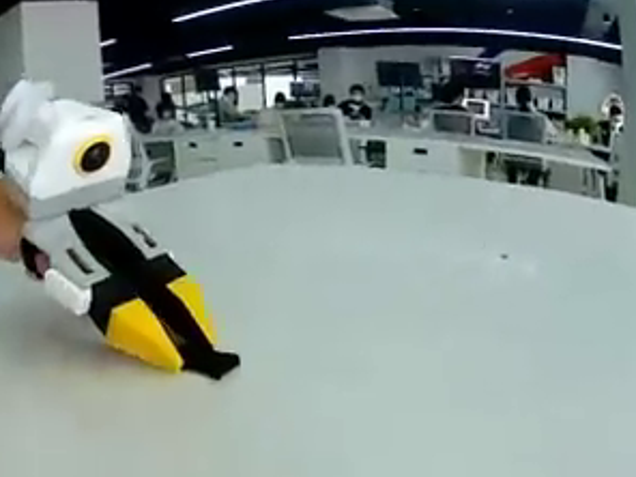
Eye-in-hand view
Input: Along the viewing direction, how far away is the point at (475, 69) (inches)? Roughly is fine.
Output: 192
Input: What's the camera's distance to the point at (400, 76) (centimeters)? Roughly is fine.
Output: 514
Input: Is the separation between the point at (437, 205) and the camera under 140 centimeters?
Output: yes
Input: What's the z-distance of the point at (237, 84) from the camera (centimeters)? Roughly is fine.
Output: 549
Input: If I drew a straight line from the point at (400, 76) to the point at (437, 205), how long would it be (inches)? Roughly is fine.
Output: 192
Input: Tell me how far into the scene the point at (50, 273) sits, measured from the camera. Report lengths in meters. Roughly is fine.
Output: 0.23
